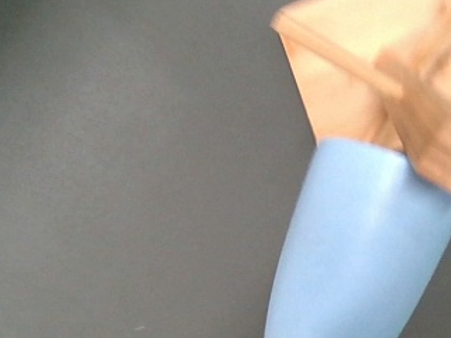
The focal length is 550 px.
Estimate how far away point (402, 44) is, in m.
0.498
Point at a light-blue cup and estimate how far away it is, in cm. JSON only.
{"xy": [371, 231], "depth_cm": 24.0}
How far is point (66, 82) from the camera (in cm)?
56.3
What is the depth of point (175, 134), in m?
0.569
